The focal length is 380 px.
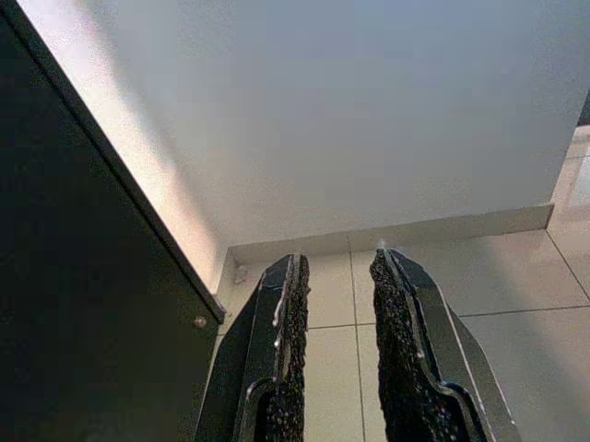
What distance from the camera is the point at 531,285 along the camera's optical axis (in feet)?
3.082

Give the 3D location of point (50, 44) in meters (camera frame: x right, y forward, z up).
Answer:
(-0.409, 0.617, 0.289)

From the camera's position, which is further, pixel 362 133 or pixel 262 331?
pixel 362 133

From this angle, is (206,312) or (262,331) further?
(206,312)

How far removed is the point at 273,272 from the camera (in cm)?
9.4

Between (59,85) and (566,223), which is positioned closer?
(59,85)

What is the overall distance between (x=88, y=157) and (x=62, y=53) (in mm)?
177

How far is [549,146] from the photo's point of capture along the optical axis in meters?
0.899

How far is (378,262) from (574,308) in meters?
1.026

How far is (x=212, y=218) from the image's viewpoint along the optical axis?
3.607 feet

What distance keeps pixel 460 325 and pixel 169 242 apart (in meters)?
0.862

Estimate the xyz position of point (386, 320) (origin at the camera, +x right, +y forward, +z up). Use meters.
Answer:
(0.021, 0.089, -0.024)

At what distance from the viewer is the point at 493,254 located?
1015 mm

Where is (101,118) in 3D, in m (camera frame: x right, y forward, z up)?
(-0.377, 0.719, 0.195)

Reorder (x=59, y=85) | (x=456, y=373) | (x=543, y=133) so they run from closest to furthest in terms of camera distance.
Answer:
1. (x=456, y=373)
2. (x=59, y=85)
3. (x=543, y=133)

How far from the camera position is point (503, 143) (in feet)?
2.943

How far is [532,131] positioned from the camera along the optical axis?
2.834ft

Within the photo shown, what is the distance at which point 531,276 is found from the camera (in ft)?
3.138

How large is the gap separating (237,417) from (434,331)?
0.039 meters

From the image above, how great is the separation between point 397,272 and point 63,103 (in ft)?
2.302

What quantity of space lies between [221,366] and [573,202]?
130.2cm

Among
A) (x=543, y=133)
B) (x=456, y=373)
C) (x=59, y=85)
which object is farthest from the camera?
(x=543, y=133)

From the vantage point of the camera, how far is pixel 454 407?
6.2cm
